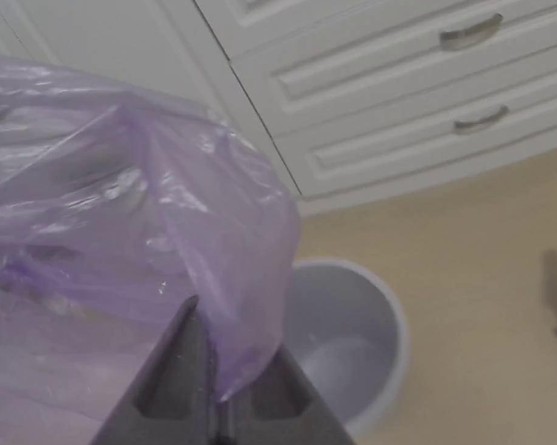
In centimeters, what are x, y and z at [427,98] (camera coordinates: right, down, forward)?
(27.6, -20.6, 52.5)

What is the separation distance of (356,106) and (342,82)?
0.055 metres

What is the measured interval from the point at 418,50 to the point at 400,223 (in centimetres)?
36.4

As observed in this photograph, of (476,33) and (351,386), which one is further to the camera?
(351,386)

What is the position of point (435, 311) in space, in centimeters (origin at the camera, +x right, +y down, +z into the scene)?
(27.7, 16.4, 55.7)

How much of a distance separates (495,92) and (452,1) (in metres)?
0.200

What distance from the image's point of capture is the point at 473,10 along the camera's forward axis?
39.2cm

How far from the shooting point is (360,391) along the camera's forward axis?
0.523 m

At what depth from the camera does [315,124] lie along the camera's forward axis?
0.588m

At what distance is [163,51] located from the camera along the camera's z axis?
478mm

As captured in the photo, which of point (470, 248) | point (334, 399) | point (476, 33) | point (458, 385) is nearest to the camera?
point (476, 33)

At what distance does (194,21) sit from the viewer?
1.424 feet

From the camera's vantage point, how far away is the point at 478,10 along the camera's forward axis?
0.391m

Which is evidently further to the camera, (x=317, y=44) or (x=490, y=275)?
(x=490, y=275)

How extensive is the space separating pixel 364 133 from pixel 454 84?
7.42 inches

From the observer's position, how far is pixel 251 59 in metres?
0.487

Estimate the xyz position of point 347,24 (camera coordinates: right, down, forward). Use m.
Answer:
(0.120, -0.297, 0.430)

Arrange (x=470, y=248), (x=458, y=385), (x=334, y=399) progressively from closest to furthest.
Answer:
(x=458, y=385)
(x=334, y=399)
(x=470, y=248)

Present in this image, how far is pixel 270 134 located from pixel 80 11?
445 mm

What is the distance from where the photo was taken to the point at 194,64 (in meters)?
0.499

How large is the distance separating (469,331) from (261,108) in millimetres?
533

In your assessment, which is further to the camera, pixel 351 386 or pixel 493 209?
pixel 493 209

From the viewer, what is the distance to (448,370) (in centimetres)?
48.9
